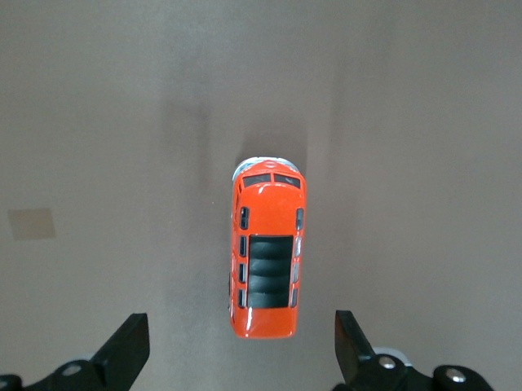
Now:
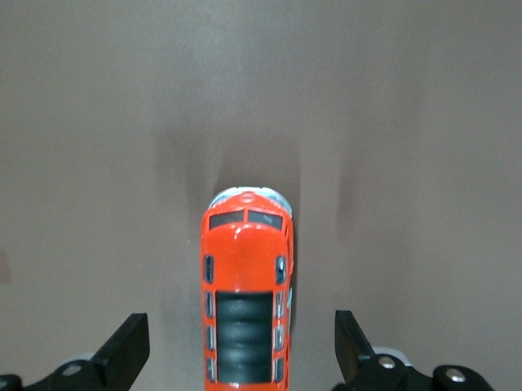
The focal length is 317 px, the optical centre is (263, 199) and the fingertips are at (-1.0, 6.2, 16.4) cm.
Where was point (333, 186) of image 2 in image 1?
[333, 158]
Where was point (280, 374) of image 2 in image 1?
[294, 301]
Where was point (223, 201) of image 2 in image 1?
[250, 167]
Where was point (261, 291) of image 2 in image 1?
[284, 235]
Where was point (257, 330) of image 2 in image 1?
[279, 265]
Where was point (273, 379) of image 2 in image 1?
[289, 304]
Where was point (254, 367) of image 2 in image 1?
[275, 295]
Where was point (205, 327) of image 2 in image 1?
[237, 265]
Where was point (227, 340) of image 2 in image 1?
[256, 274]
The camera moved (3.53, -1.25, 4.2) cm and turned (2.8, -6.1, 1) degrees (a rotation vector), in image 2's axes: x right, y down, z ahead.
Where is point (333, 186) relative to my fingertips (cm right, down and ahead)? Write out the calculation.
Same point in image 1: (333, 158)
Lens distortion: small
With the camera's turn undone = (333, 158) rotated by (-2.8, 6.1, -1) degrees = (368, 171)
Shift in x = 368 - 333 = 35 px
Pixels from centre = 368 - 263 = 105 px
Depth = (focal length * move right - pixels from centre * move ahead) / shift = (317 * 3.53 - 105 * 4.2) / 35 = (1119.01 - 441) / 35 = 678.01 / 35 = 19.4 cm
Right of the camera = (x - centre x) * depth / focal length = (333 - 263) * 19.4 / 317 = 4.3 cm
Down from the camera = (y - centre y) * depth / focal length = (186 - 199) * 19.4 / 317 = -0.8 cm
From the fingertips = (right, down, depth) - fingertips = (4.3, -0.8, 19.4) - (-1.0, 6.2, 16.4) = (5.3, -7.0, 3.0) cm
Between the fingers? no
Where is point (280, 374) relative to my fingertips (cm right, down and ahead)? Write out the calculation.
Same point in image 1: (294, 301)
Lens distortion: small
With the camera's turn undone = (294, 301) rotated by (-2.8, 6.1, -1) degrees = (331, 319)
Shift in y = 319 - 374 = -55 px
Pixels from centre = 319 - 199 = 120 px
Depth = (focal length * move down - pixels from centre * move ahead) / shift = (317 * (-1.25) - 120 * 4.2) / (-55) = (-396.25 - 504) / (-55) = -900.25 / (-55) = 16.4 cm
Right of the camera = (x - centre x) * depth / focal length = (280 - 263) * 16.4 / 317 = 0.9 cm
Down from the camera = (y - centre y) * depth / focal length = (374 - 199) * 16.4 / 317 = 9.1 cm
From the fingertips = (right, down, depth) - fingertips = (0.9, 9.1, 16.4) - (-1.0, 6.2, 16.4) = (1.9, 2.9, 0.0) cm
Between the fingers? no
